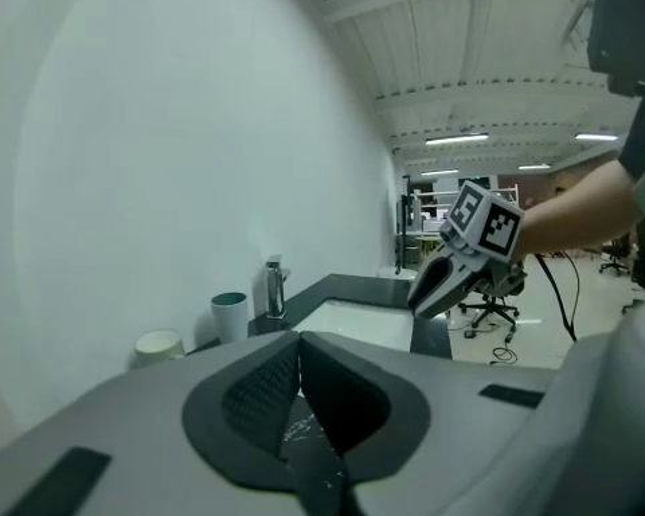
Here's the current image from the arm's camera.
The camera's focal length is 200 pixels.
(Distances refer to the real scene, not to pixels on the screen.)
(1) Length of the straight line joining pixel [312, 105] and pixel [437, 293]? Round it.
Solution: Close to 109 centimeters.
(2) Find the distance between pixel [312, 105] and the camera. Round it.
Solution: Estimated at 91 centimeters.
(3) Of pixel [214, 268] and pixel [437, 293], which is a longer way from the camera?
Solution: Pixel [214, 268] is more distant.
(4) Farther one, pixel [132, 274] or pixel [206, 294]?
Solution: Farther: pixel [206, 294]
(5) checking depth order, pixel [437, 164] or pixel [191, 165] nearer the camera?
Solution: Closer: pixel [191, 165]
